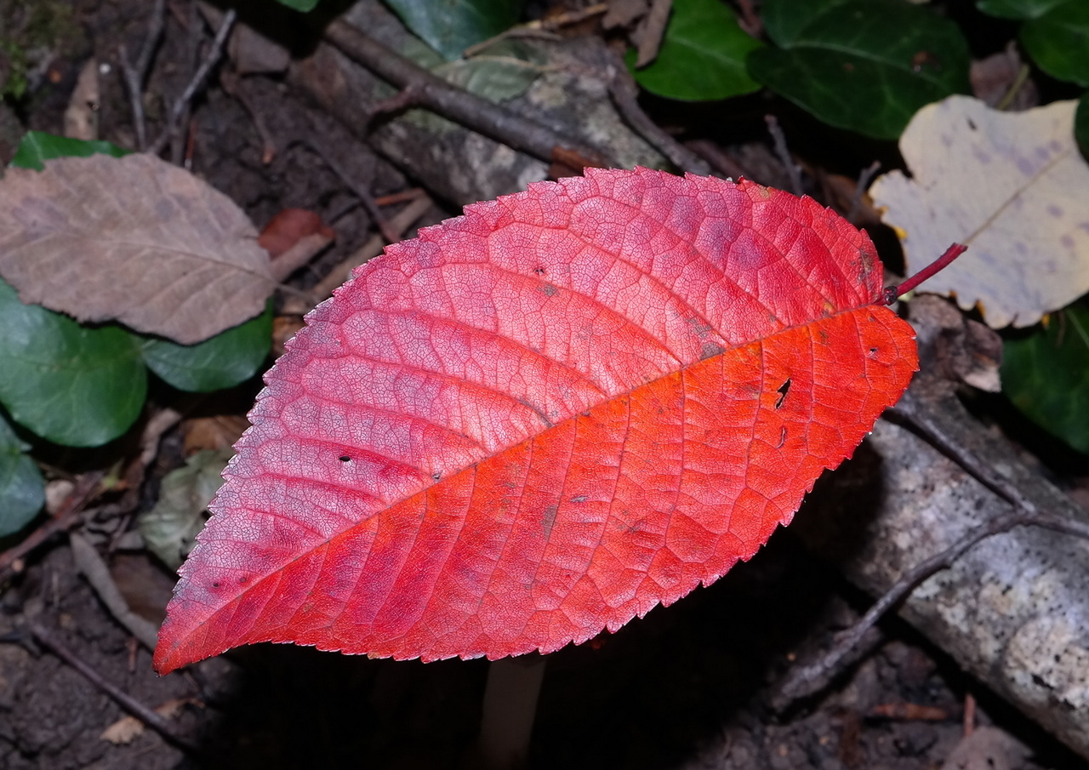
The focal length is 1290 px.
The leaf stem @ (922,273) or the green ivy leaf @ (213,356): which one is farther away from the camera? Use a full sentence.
Between the leaf stem @ (922,273) and the green ivy leaf @ (213,356), the one lying at greater depth is the green ivy leaf.
